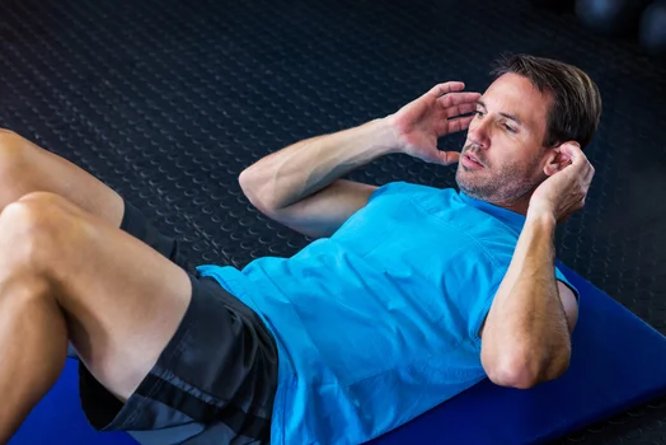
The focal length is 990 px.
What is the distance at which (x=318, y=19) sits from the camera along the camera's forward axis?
13.9ft

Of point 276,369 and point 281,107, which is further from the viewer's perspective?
point 281,107

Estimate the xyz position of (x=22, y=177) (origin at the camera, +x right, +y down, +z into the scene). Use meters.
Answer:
(-0.60, -0.09, 1.92)

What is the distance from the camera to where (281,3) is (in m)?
4.36

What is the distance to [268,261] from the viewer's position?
7.07ft

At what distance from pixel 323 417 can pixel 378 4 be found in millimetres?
2792

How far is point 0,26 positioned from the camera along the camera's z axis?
13.4ft

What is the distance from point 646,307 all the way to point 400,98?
4.38ft

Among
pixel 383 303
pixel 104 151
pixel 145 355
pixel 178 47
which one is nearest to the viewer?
pixel 145 355

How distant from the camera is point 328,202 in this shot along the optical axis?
2436 millimetres

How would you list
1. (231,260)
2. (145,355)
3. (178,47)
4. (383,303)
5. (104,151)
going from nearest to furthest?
(145,355), (383,303), (231,260), (104,151), (178,47)

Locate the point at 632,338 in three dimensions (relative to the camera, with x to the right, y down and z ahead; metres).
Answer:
(0.72, 0.28, 2.38)

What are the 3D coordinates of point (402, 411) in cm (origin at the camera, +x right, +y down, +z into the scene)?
(14, 39, 205)

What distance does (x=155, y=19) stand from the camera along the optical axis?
4.19 m

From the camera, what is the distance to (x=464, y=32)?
4132 mm

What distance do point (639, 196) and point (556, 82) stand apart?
40.5 inches

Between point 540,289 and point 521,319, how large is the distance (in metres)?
0.08

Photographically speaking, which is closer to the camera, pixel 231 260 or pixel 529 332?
pixel 529 332

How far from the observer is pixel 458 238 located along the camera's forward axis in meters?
2.09

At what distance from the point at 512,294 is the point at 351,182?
0.73m

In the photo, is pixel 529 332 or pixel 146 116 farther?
pixel 146 116

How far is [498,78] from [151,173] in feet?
4.22

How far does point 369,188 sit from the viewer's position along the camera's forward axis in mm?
2437
